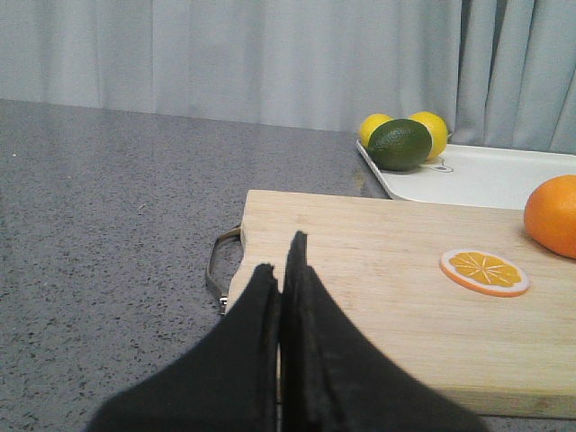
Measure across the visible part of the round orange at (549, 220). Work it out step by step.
Real size ≈ 5.7 cm
Endpoints: (549, 179), (549, 249)
Apparent size = 249 − 179 = 70 px
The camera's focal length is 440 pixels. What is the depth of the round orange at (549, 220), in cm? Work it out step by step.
Distance = focal length × real size / apparent size = 440 × 5.7 / 70 = 35.8 cm
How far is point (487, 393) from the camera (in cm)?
20.8
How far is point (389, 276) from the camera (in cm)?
29.4
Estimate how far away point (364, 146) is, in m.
0.619
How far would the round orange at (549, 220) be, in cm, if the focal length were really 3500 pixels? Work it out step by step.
Distance = focal length × real size / apparent size = 3500 × 5.7 / 70 = 285.0 cm
